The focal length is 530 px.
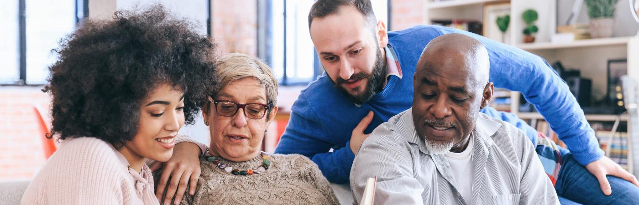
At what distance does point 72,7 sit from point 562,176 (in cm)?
500

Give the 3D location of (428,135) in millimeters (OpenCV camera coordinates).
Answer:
(304, 91, 1473)

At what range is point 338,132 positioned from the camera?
2.13m

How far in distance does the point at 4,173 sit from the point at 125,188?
15.8 feet

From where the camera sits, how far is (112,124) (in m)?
1.24

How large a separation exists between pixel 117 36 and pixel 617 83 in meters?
3.80

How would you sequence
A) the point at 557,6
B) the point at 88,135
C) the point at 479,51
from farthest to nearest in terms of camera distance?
the point at 557,6 → the point at 479,51 → the point at 88,135

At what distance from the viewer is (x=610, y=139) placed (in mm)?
3766

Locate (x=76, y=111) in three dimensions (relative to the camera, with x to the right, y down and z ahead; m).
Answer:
(-0.57, 0.02, 1.23)

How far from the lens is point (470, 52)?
1.47 m

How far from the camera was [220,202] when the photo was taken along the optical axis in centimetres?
152

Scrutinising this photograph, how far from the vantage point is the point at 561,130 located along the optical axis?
2.14 metres

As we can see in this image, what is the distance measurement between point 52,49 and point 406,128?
0.96 m

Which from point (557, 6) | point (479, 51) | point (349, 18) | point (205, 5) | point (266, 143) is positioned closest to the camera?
point (479, 51)

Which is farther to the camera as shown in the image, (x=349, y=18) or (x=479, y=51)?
(x=349, y=18)

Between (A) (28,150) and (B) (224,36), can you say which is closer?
(A) (28,150)

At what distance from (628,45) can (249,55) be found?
3.00 metres

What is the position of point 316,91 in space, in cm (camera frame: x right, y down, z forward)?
(-1, -5, 217)

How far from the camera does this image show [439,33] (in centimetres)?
214

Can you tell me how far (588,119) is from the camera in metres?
3.97

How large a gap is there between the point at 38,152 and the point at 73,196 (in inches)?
191

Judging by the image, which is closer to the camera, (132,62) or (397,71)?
(132,62)

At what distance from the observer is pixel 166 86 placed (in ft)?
4.33
